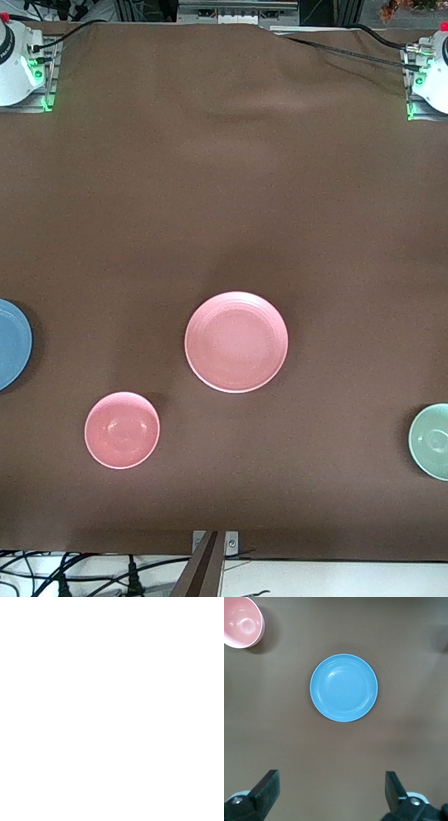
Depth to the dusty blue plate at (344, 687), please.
54.8 cm
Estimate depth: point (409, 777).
58.1 cm
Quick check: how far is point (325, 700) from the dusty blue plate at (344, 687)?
7.0 cm
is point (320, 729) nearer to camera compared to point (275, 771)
No
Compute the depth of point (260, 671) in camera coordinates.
56.5 cm
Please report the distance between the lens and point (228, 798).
64.6 cm
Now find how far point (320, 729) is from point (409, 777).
33.4 cm
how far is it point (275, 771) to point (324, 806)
55.5 cm
